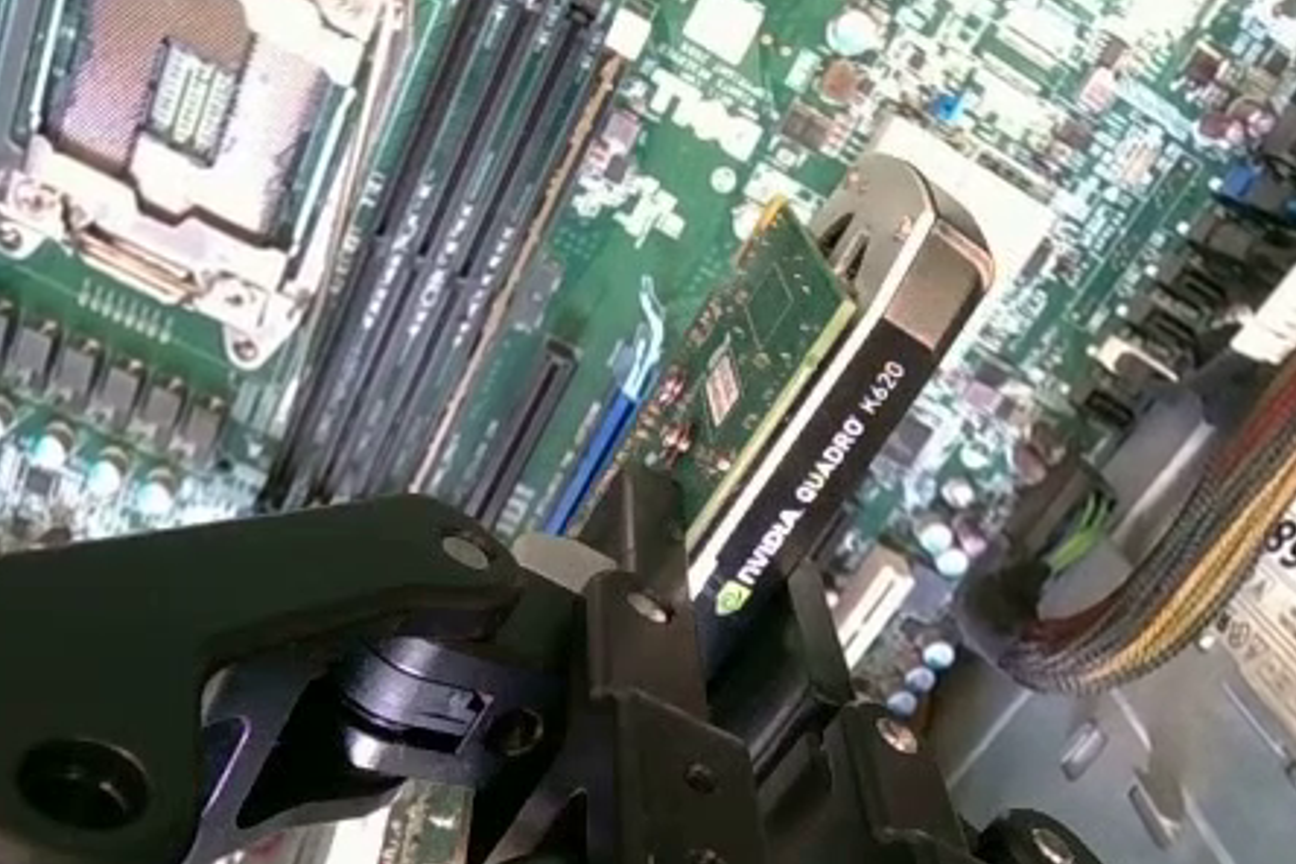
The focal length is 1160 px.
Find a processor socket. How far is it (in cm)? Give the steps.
Location: (223, 56)
Endpoints: (43, 58), (366, 162)
Size in the image = √((366 - 43)² + (162 - 58)²) = 339 px
Real size ≈ 7.0 cm
Distance = focal length × real size / size in the image = 1160 × 7.0 / 339 = 24.0 cm
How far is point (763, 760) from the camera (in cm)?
13.2
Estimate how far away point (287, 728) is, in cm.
10.5
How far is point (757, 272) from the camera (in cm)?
15.4
